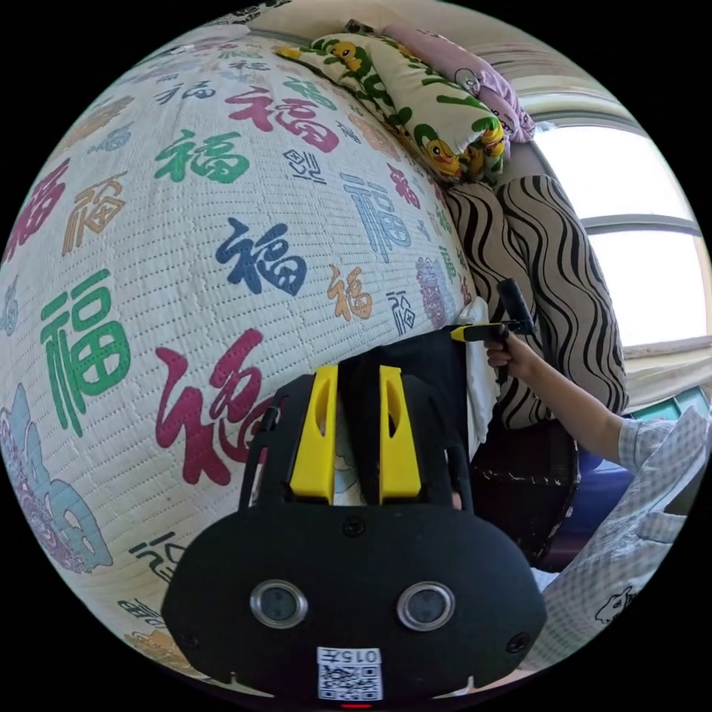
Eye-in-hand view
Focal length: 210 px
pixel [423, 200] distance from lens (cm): 48.2
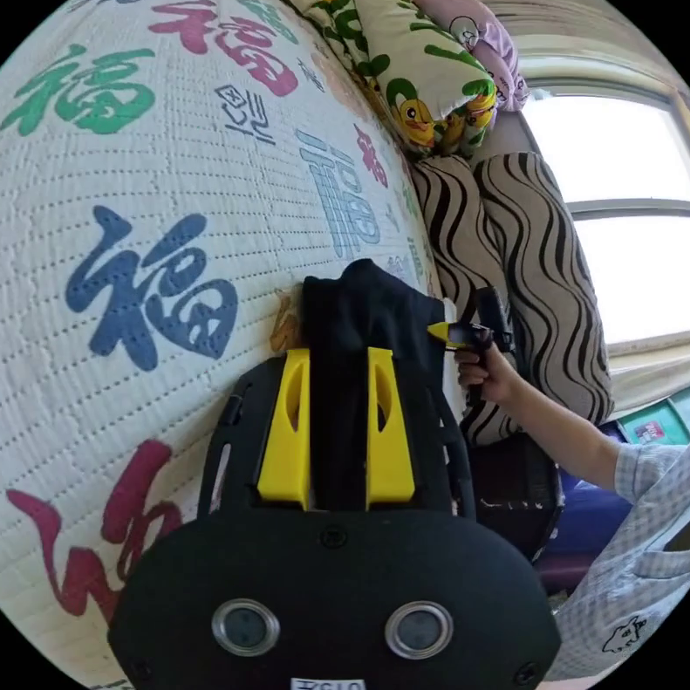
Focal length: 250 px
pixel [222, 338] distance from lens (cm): 12.2
